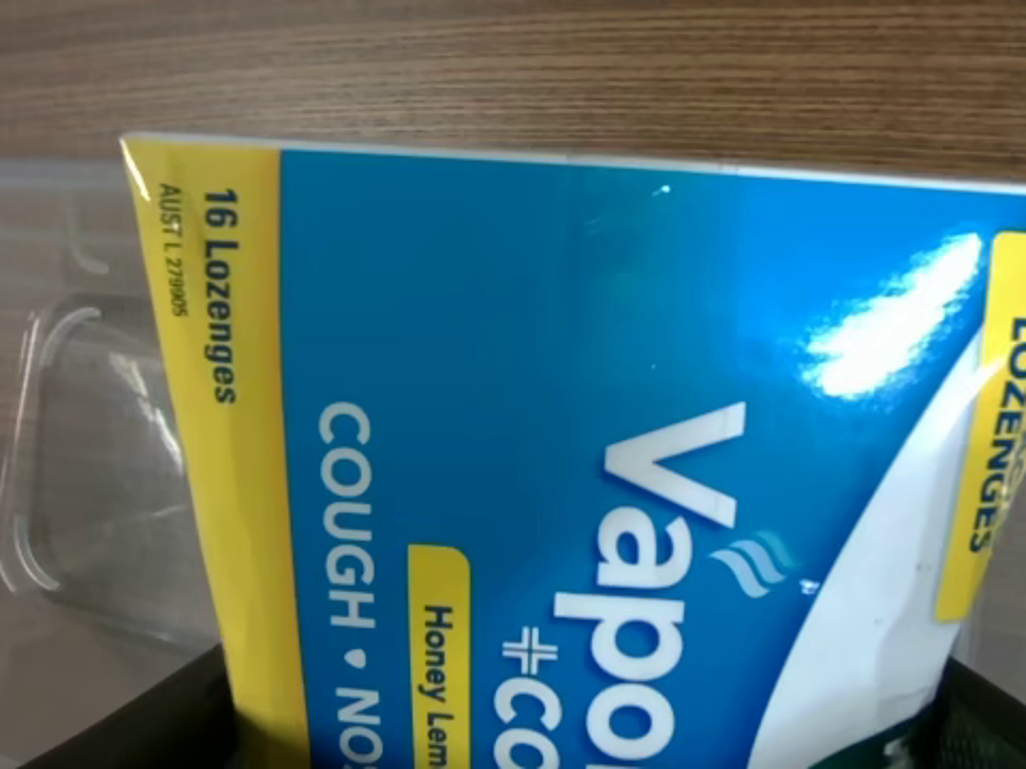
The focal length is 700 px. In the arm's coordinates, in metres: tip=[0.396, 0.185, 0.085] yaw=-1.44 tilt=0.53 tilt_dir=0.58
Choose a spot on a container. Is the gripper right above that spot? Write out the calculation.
Container: pixel (60, 579)
Spot straight below the gripper: (592, 636)
Gap right in the image ≈ -0.221 m
Gap up in the image ≈ -0.030 m, ignoring height (the point only appears above the landing spot because of the viewpoint)
Image right, in the arm's axes = (cos(yaw), sin(yaw)) = (cos(-1.44), sin(-1.44)) = (0.130, -0.991)
Image up, in the arm's axes = (-sin(yaw), cos(yaw)) = (0.991, 0.130)
Move = gap right * image right + gap up * image up = -0.221 * (0.130, -0.991) + (-0.030) * (0.991, 0.130) = (-0.058, 0.215) m
Goal = tip + move = (0.396, 0.185) + (-0.058, 0.215) = (0.338, 0.400) m
Distance to move = sqrt((-0.058)^2 + 0.215^2) = 0.223 m
Lined up (within 0.02 m)? 0.223 >= 0.02, so no
